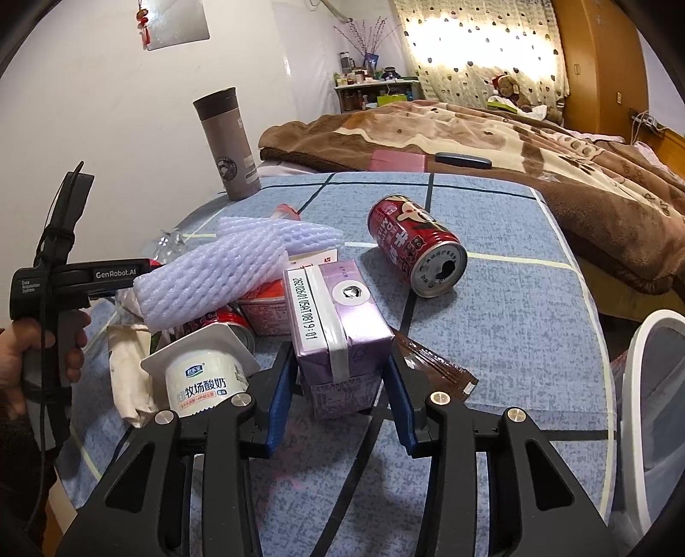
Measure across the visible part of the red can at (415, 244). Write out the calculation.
Actual span ≈ 4.5 cm
Edge pixels: (392, 263), (441, 224)
Span in pixels = √((441 − 392)² + (263 − 224)²) = 63 px
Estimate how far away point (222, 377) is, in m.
0.118
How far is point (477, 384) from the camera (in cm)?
13.3
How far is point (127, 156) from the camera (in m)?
0.727
